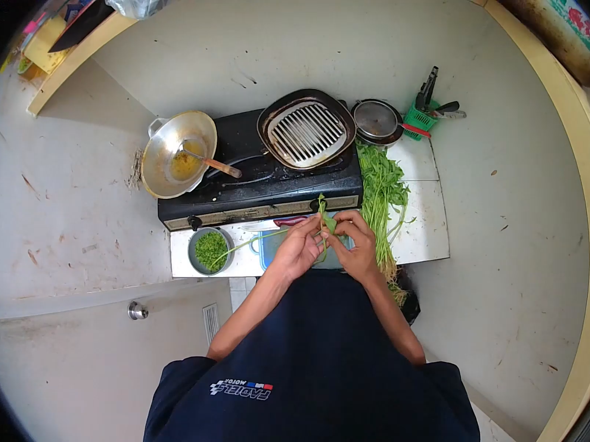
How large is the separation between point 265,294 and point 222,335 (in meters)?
0.13

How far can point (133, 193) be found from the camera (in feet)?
2.03

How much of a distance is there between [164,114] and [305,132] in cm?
57.6

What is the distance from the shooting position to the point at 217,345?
39.0 centimetres

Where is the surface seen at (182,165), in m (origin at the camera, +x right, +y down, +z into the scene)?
(-0.393, -0.193, 0.701)

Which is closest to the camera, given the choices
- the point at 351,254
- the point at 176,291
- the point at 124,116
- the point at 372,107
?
the point at 351,254

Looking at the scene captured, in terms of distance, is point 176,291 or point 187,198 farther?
point 176,291

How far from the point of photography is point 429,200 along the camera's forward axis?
2.481 feet

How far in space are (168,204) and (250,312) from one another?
52.8 cm

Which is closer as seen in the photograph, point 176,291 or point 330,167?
point 330,167

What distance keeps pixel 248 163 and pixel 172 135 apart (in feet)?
1.04

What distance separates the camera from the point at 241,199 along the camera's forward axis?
695 mm

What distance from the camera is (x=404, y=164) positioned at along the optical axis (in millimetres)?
787

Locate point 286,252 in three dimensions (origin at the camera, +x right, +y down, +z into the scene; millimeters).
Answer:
(-16, 57, 416)

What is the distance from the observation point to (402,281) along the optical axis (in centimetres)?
110.8

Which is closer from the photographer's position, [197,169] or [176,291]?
[197,169]

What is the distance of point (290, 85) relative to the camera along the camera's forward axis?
67.5cm

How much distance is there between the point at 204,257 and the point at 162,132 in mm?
480

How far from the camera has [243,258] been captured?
78.5cm

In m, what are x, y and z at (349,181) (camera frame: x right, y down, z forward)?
(0.162, -0.120, 0.666)

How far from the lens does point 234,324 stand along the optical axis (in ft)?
1.30

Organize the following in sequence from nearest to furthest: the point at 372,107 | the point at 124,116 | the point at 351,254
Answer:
1. the point at 351,254
2. the point at 124,116
3. the point at 372,107

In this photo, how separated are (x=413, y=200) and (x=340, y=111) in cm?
42.2
